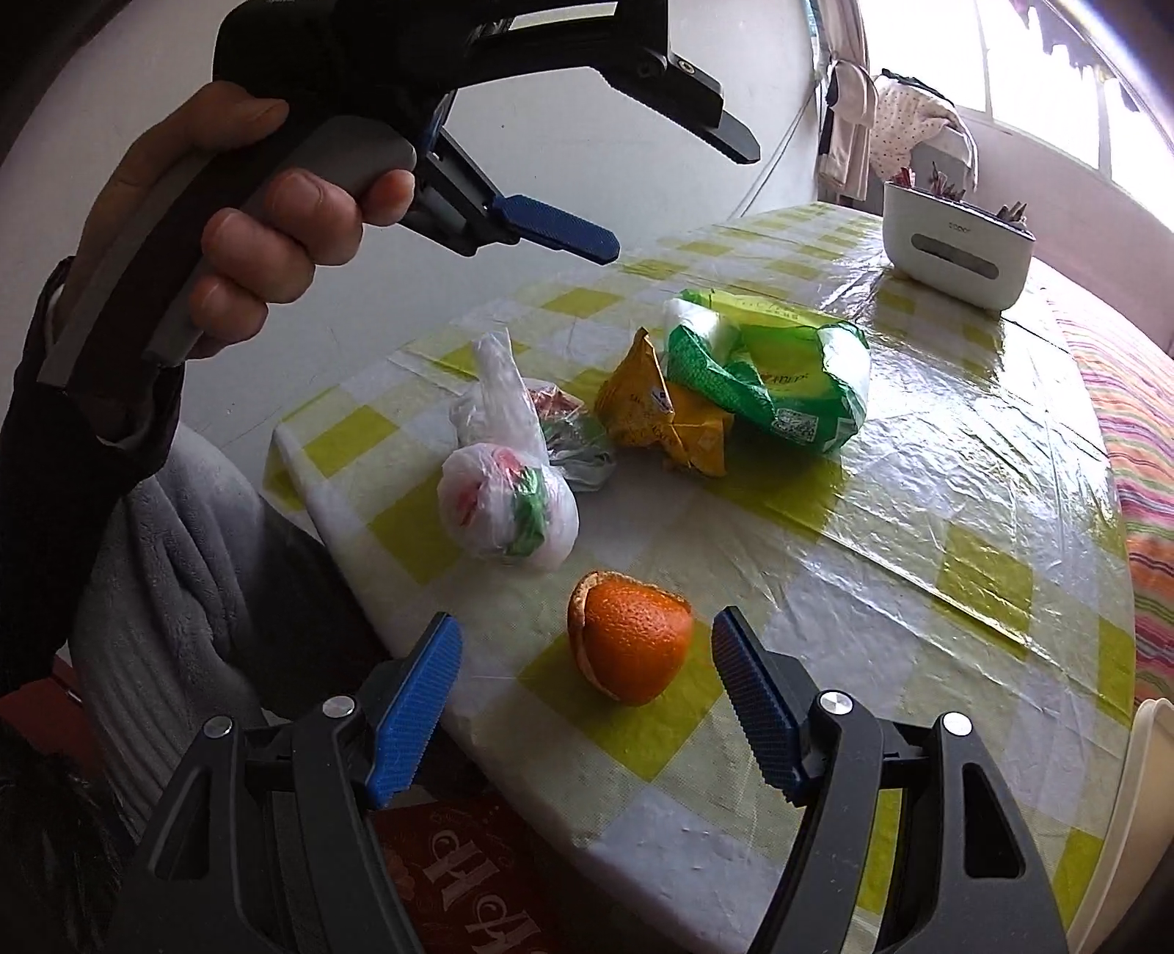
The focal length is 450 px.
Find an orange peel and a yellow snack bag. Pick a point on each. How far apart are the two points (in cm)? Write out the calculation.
Orange peel: pixel (632, 646), depth ≈ 11.4 cm
Yellow snack bag: pixel (661, 423), depth ≈ 18.2 cm
Gap in the image plane ≈ 7.3 cm
Depth gap = 18.2 - 11.4 = 6.8 cm
Total distance = √(gap in the image plane² + depth gap²) = √(7.3² + 6.8²) = 10.0 cm
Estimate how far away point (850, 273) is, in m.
0.412
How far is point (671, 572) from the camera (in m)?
0.168
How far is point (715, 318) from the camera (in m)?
0.239
